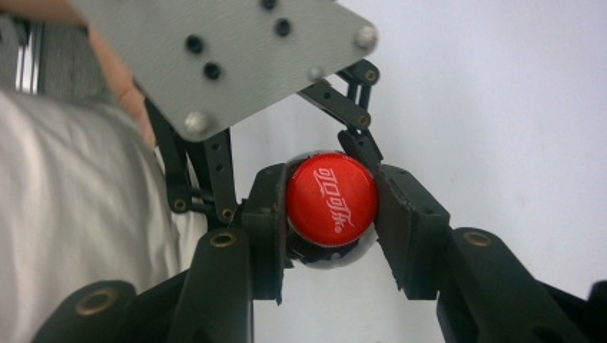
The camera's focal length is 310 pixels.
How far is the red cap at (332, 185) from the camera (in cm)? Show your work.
Actual size ≈ 3.0 cm
Edges: (332, 152), (332, 246)
Size in pixels = 246 - 152 = 94 px
Distance from the camera = focal length · actual size / size in pixels = 310 · 3.0 / 94 = 9.9 cm
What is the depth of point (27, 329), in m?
0.222
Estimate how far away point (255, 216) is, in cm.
7.6
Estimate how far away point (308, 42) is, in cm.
10.5
